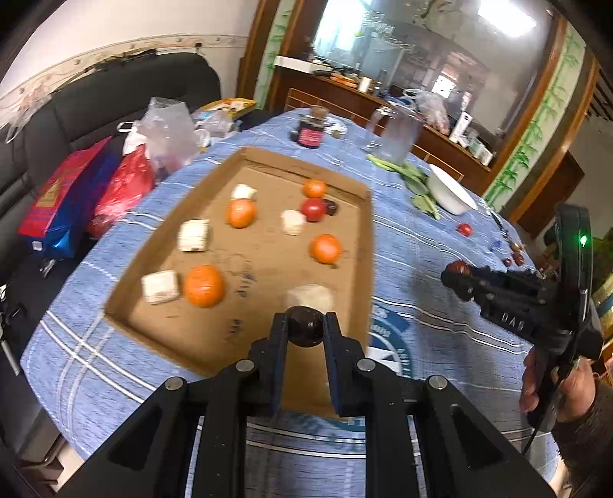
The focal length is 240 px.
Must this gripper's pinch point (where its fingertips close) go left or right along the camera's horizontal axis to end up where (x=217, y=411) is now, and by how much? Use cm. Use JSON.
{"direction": "left", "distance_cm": 2.6}

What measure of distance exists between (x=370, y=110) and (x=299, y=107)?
38.9 centimetres

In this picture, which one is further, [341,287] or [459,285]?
[341,287]

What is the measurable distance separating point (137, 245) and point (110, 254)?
3.3 cm

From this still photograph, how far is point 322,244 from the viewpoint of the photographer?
0.246 metres

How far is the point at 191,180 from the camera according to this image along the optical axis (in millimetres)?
281

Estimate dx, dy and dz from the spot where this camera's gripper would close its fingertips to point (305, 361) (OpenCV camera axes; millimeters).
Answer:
(0, 54, 56)

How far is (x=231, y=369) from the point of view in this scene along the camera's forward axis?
0.076 metres

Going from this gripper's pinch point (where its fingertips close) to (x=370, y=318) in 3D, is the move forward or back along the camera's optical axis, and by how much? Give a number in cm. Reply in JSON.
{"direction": "forward", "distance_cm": 6.2}

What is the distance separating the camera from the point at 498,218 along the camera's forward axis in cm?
61.3

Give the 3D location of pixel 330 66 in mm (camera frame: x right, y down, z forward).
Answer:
(139, -1054, 975)

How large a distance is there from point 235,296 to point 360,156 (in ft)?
1.441

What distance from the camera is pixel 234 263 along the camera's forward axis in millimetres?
227

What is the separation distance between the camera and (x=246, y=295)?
0.687ft

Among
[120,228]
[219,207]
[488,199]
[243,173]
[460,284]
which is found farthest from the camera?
[488,199]

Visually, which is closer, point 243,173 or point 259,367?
point 259,367

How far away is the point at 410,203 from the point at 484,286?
0.277m

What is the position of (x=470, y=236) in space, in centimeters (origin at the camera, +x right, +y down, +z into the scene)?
(36.1, -4.5, 42.2)

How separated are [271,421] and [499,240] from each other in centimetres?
68.1

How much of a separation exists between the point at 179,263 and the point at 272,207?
0.140 meters

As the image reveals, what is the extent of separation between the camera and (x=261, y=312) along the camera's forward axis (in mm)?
204

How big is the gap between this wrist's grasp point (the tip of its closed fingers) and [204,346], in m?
0.099

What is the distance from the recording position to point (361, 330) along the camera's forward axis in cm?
19.5

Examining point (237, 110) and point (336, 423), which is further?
point (237, 110)

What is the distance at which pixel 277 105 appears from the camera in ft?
3.689

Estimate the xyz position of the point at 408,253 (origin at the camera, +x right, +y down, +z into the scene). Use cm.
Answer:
(15.1, -0.6, 32.3)

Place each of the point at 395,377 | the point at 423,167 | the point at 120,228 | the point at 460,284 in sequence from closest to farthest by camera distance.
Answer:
the point at 395,377, the point at 460,284, the point at 120,228, the point at 423,167
